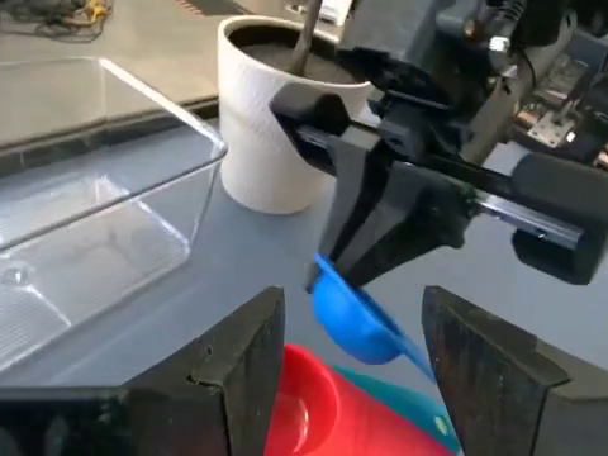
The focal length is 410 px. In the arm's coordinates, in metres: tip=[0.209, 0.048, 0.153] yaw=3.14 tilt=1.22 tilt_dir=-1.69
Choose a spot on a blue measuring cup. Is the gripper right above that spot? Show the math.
Blue measuring cup: pixel (351, 321)
Going straight down, the gripper lands: below the image
Error right in the image ≈ 0.021 m
Error up in the image ≈ 0.039 m
Image right, in the arm's axes = (cos(yaw), sin(yaw)) = (cos(3.14), sin(3.14)) = (-1.000, 0.002)
Image up, in the arm's axes = (-sin(yaw), cos(yaw)) = (-0.002, -1.000)
Move = error right * image right + error up * image up = 0.021 * (-1.000, 0.002) + 0.039 * (-0.002, -1.000) = (-0.021, -0.039) m
Target = tip + move = (0.209, 0.048) + (-0.021, -0.039) = (0.188, 0.009) m
Distance to move = sqrt((-0.021)^2 + (-0.039)^2) = 0.044 m
Lined up (within 0.02 m)? 0.044 >= 0.02, so no
